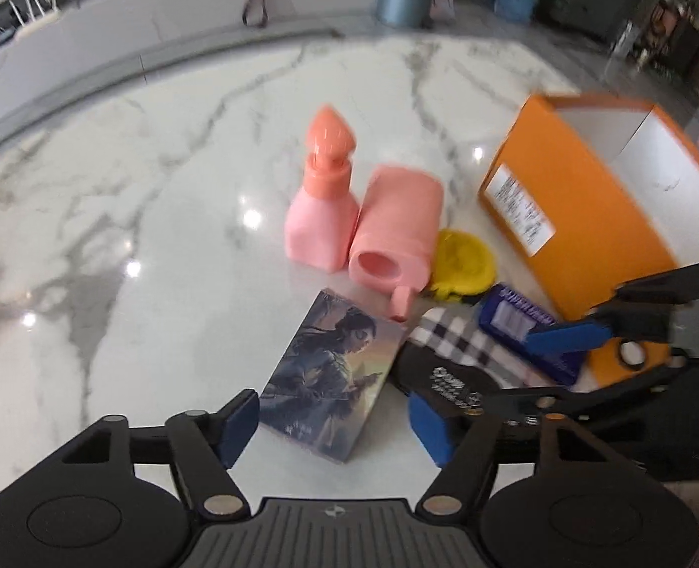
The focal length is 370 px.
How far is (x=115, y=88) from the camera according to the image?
3.299ft

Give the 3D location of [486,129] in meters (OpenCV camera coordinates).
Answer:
(0.153, -0.174, 0.371)

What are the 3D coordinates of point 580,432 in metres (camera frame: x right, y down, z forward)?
(0.060, 0.037, 0.077)

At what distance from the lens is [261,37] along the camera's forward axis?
123.0 cm

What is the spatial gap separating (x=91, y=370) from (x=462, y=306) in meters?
0.255

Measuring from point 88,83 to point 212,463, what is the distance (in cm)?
159.0

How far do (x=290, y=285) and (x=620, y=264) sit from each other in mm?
221

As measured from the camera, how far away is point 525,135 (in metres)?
0.230

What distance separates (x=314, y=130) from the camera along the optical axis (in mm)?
180

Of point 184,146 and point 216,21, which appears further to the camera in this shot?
point 216,21

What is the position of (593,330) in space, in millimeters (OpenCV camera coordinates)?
(130, 22, 167)

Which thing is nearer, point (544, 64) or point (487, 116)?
point (487, 116)

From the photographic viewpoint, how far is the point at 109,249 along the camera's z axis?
24.1 cm

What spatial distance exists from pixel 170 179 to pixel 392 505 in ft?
0.986

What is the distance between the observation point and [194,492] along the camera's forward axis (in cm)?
6.0

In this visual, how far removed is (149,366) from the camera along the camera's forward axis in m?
0.205

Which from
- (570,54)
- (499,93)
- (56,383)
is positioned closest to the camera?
(56,383)

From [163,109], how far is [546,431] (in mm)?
417

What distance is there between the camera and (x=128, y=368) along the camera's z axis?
20.1cm

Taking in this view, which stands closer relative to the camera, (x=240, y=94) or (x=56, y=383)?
(x=56, y=383)

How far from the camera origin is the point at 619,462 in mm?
61

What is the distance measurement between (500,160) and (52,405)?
369mm

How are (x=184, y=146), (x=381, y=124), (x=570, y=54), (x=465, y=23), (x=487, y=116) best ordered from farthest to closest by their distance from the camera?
(x=570, y=54) > (x=465, y=23) > (x=487, y=116) > (x=381, y=124) > (x=184, y=146)
